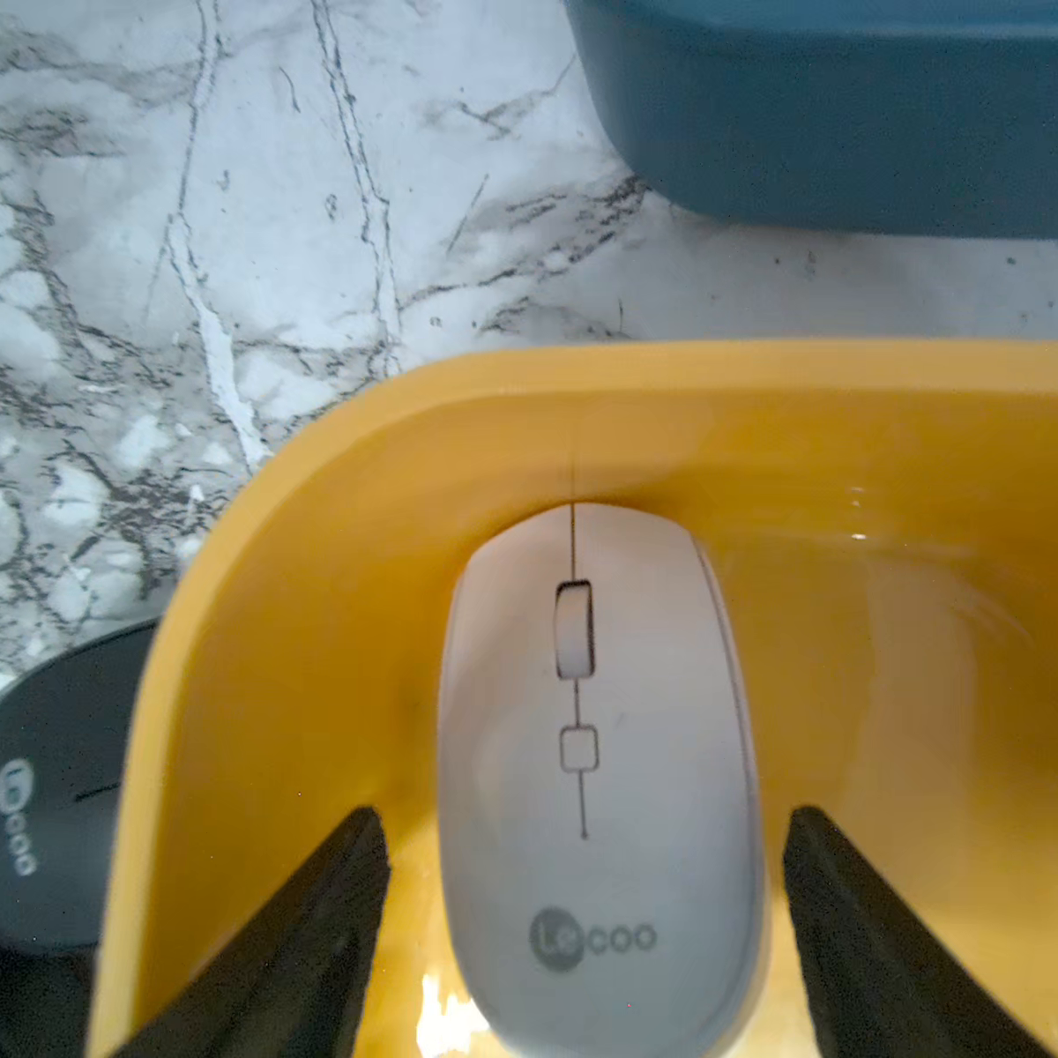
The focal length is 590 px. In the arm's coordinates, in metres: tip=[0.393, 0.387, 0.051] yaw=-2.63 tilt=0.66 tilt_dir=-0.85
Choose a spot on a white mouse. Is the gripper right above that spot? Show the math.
White mouse: at (597, 784)
Going straight down, the gripper lands at: (595, 854)
Gap right in the image: about 0.001 m
Gap up in the image: about 0.010 m
Image right, in the arm's axes = (cos(yaw), sin(yaw)) = (cos(-2.63), sin(-2.63)) = (-0.872, -0.490)
Image up, in the arm's axes = (-sin(yaw), cos(yaw)) = (0.490, -0.872)
Move = gap right * image right + gap up * image up = 0.001 * (-0.872, -0.490) + 0.010 * (0.490, -0.872) = (0.004, -0.009) m
New position = tip + move = (0.393, 0.387) + (0.004, -0.009) = (0.397, 0.378) m
Length of the move = sqrt(0.004^2 + (-0.009)^2) = 0.010 m
Lined up (within 0.02 m)? 0.010 < 0.02, so yes
